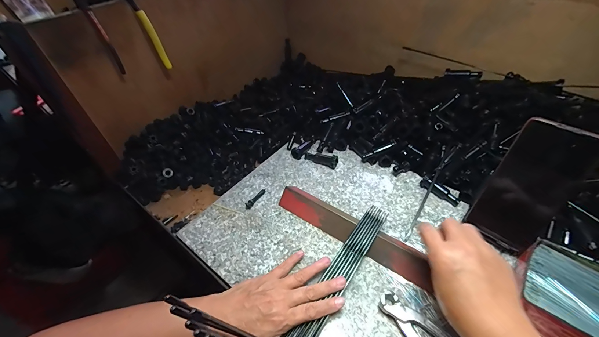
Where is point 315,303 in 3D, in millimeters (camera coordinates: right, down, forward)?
(19, 166, 330)

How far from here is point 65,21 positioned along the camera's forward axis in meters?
0.421

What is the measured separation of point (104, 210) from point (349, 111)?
543 mm

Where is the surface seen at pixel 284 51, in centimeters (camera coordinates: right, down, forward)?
(-4.6, -36.3, 83.6)

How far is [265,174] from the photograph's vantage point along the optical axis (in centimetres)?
53.1

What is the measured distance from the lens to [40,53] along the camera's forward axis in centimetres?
43.6

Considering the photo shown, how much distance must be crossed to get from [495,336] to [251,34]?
0.749m

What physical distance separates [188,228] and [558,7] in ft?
2.360

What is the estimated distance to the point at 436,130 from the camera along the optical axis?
50.4 cm

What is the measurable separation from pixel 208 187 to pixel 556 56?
687 mm

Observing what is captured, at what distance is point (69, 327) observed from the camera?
30.2 cm

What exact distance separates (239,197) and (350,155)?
0.239 m

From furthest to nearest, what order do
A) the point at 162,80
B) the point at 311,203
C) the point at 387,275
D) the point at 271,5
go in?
the point at 271,5 → the point at 162,80 → the point at 311,203 → the point at 387,275

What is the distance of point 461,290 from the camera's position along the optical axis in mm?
250

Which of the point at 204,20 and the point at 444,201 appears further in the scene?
the point at 204,20

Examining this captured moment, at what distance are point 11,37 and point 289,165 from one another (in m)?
0.471

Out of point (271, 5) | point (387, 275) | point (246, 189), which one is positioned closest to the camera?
point (387, 275)

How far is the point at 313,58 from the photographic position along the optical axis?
819 millimetres

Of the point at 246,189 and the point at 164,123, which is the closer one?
the point at 246,189

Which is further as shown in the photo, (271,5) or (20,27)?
(271,5)

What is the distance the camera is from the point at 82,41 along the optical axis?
0.451 m

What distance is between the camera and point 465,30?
1.733ft

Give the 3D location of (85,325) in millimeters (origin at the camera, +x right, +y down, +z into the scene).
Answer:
(-242, 178, 304)
